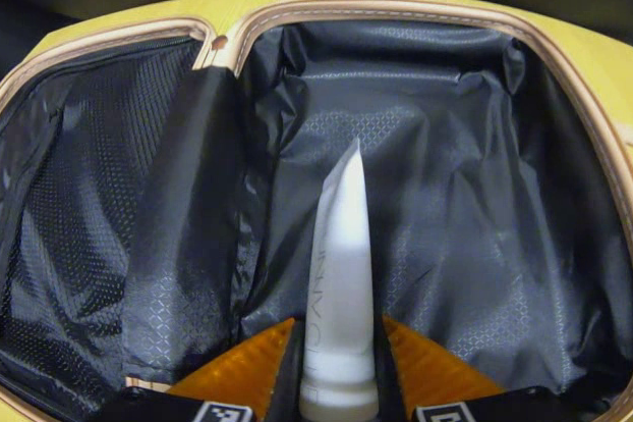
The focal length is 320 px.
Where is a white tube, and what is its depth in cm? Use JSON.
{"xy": [341, 275], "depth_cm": 12.7}
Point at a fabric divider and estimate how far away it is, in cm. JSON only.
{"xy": [186, 215], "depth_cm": 10.7}
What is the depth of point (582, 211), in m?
0.148
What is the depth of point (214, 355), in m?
0.104
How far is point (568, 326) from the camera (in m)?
0.137
